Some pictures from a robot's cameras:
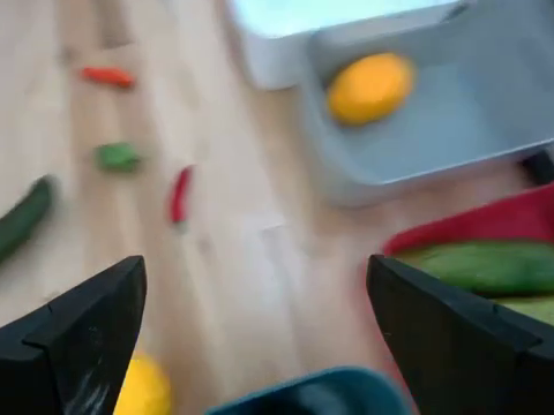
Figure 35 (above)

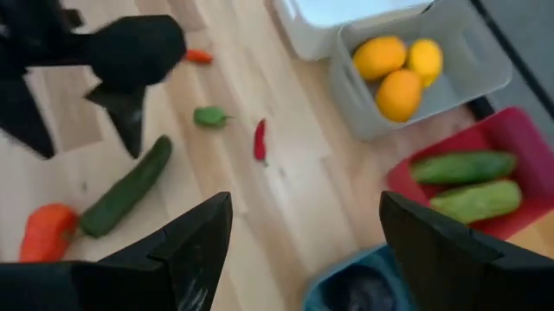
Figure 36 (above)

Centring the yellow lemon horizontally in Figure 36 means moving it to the left.
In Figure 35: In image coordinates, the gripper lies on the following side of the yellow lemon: left.
